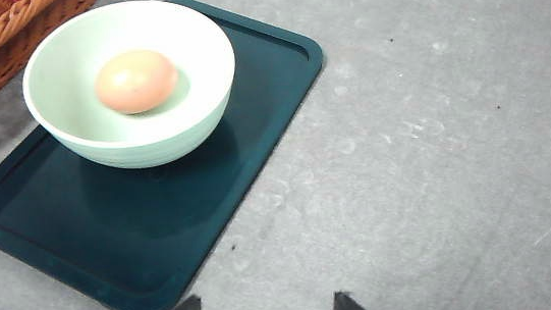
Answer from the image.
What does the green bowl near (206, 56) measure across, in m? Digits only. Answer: 0.127
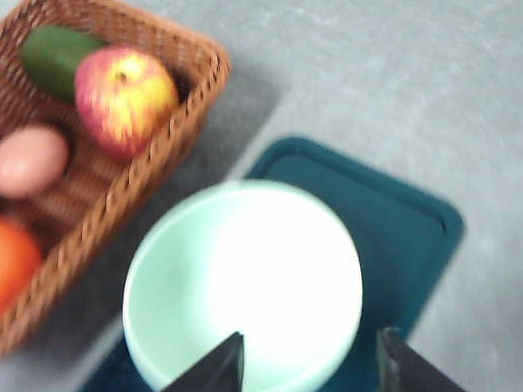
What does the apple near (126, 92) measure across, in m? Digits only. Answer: 0.066
